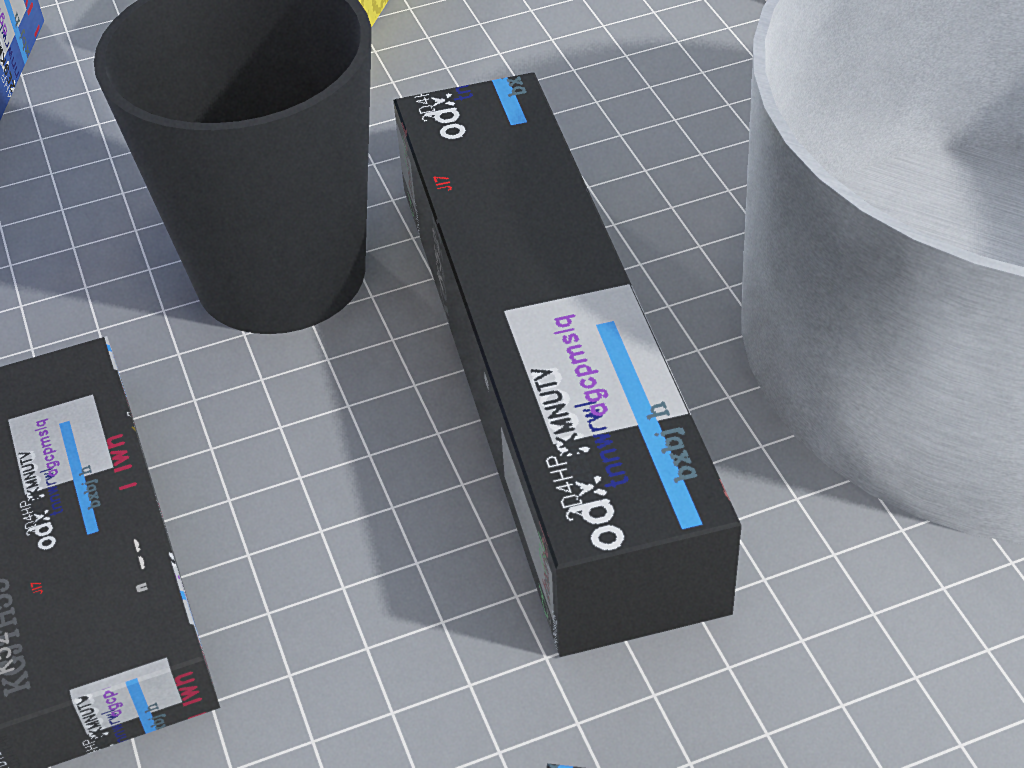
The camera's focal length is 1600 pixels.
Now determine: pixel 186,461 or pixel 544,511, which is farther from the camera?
Pixel 186,461.
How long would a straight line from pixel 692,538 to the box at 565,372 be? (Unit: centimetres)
Around 6.2 cm.
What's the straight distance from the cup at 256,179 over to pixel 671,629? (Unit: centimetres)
Around 16.3 cm.
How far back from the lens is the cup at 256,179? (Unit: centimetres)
Around 43.3 cm.
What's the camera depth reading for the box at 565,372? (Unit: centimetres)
Around 41.8 cm.
